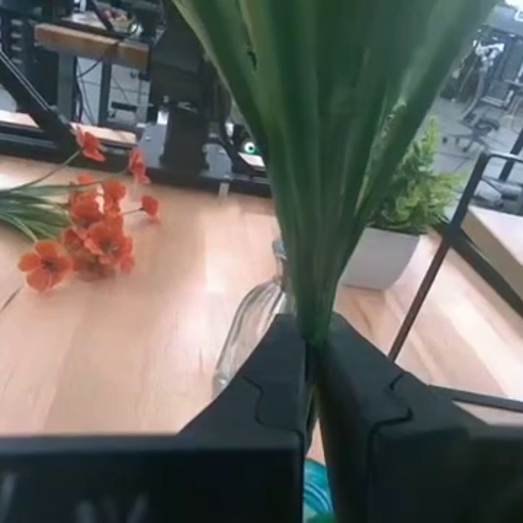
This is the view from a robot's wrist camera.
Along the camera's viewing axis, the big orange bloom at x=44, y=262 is 350 millimetres out.
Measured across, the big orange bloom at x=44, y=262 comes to 35 millimetres.
